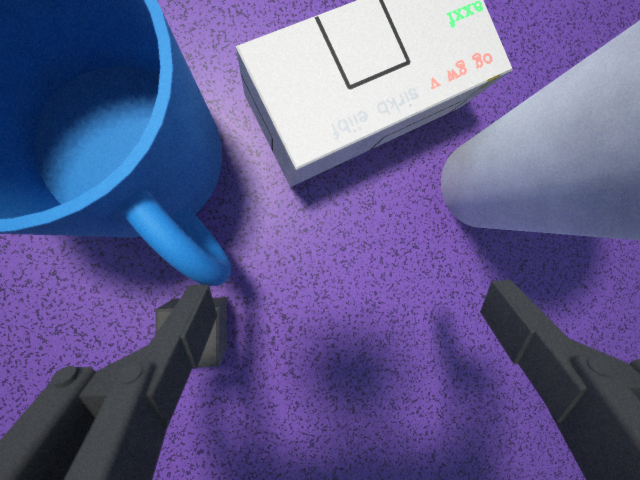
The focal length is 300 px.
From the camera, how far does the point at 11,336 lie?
0.141 m

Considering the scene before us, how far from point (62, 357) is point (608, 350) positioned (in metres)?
0.322

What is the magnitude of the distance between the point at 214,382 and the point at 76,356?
0.067 meters

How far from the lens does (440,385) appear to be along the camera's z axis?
0.176 metres

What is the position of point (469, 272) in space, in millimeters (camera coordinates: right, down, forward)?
(91, 20, 180)

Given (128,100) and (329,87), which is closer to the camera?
(329,87)

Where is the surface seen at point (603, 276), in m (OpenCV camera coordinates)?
(0.188, 0.024, 0.196)

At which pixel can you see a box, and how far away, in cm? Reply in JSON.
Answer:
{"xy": [366, 76], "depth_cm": 12.6}

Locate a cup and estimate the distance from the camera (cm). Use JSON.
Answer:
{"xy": [560, 154], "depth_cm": 9.6}

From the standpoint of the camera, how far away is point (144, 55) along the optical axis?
0.134 meters

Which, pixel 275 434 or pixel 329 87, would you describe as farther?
pixel 275 434

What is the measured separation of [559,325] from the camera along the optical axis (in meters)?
0.190

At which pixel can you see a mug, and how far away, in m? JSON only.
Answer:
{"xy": [93, 122], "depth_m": 0.143}

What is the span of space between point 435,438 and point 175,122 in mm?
208

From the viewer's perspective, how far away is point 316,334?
0.539 ft

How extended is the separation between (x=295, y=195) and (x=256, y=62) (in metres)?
0.065

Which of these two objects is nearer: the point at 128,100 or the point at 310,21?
the point at 310,21

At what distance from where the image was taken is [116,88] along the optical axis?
5.70 inches

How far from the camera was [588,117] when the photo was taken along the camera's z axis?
0.086 metres

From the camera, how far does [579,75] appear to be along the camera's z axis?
9.4cm
